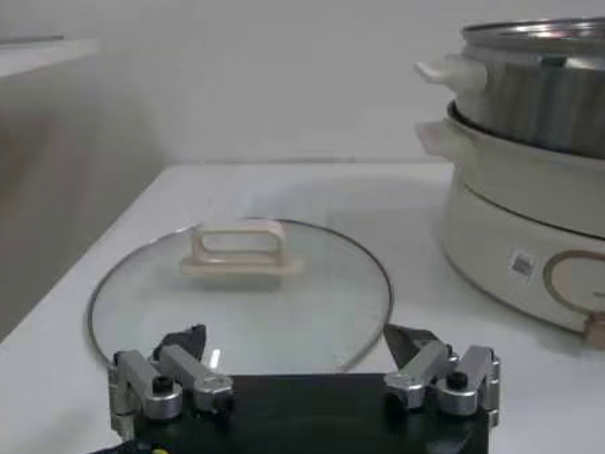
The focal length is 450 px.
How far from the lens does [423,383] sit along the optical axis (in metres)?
0.155

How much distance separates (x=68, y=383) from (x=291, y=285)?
0.207 meters

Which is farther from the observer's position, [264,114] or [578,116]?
[264,114]

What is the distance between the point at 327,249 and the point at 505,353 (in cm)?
20.2

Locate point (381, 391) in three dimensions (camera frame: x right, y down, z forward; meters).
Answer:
(0.028, 0.058, 0.159)

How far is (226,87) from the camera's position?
0.705 metres

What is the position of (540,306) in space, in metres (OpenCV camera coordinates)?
(0.190, 0.063, 0.367)

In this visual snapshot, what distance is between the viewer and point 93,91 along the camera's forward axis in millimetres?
707

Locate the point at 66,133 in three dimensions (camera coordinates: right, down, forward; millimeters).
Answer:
(-407, -162, 737)

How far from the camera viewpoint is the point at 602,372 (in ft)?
1.105

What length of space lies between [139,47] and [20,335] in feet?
1.597

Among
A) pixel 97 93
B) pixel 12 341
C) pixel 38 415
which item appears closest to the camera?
pixel 38 415

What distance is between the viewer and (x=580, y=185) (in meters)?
0.316

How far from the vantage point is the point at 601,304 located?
336 millimetres

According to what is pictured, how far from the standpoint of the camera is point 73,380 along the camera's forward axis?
322 mm

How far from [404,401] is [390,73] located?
62.4 centimetres

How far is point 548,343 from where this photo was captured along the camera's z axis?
1.195 ft

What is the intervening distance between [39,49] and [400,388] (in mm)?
530

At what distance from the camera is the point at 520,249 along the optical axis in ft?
1.194

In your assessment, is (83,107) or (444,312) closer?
(444,312)

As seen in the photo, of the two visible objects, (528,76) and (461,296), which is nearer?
(528,76)

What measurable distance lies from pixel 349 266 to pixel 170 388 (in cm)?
32.2

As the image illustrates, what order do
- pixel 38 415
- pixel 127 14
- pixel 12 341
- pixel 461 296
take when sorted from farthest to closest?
pixel 127 14 → pixel 461 296 → pixel 12 341 → pixel 38 415
